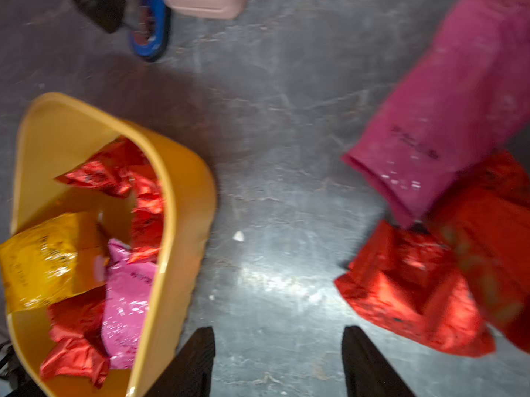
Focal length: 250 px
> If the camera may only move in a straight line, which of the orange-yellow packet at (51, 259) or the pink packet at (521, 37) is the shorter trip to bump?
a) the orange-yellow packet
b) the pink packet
b)
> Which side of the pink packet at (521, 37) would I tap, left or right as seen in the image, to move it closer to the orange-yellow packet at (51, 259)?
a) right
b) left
a)
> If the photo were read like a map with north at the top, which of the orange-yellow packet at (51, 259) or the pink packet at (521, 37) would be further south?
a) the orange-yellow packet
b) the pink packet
a)
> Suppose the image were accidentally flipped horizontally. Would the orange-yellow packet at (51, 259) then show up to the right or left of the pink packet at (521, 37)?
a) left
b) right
b)
